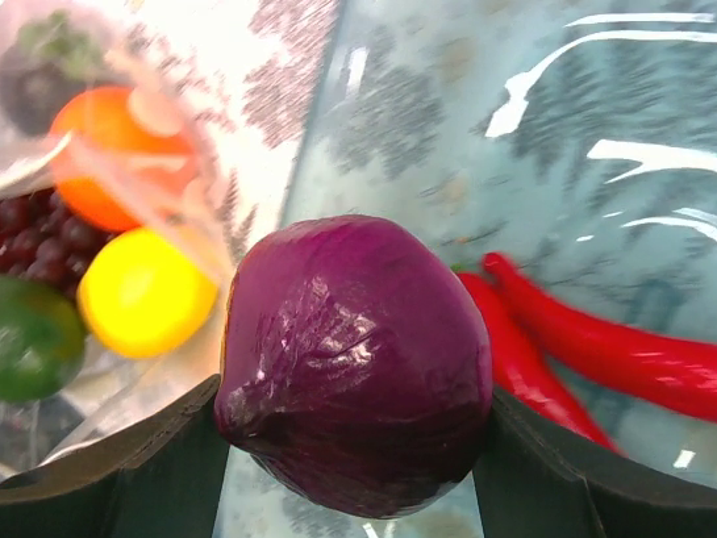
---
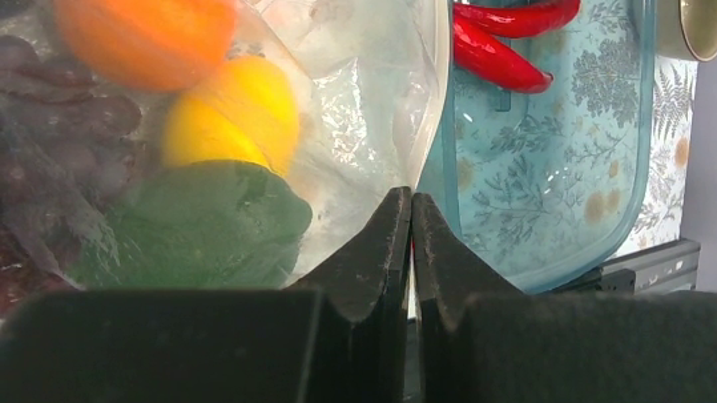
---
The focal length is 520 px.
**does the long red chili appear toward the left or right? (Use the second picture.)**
Right.

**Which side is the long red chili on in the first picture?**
Right.

